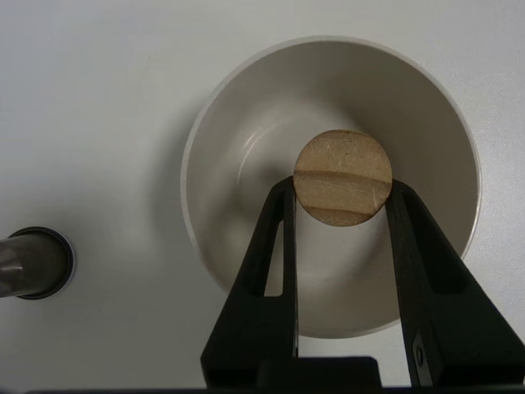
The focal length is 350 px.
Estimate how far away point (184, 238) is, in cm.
18.8
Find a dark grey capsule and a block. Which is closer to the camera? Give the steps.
Dark grey capsule: pixel (17, 262), depth ≈ 15.5 cm
Block: pixel (342, 177), depth ≈ 11.8 cm
Comparison: 11.8 < 15.5
Closer: block
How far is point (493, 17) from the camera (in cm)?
21.0
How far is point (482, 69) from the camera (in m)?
0.208
